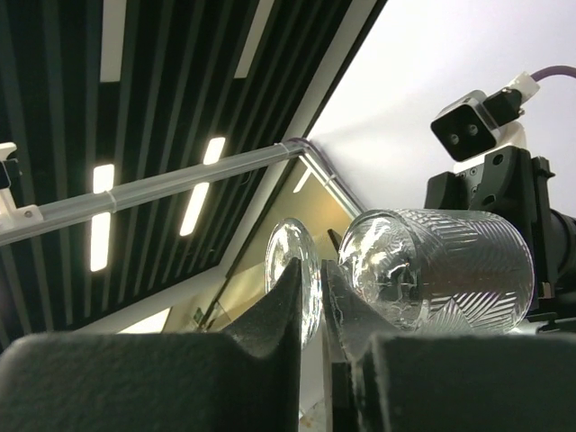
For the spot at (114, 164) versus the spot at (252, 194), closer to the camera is the spot at (114, 164).
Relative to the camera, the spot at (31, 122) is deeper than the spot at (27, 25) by 0.33 m.
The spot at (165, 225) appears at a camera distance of 3.44 m.
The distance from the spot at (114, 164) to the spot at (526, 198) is 2.44 m.
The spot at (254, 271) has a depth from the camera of 4.42 m.
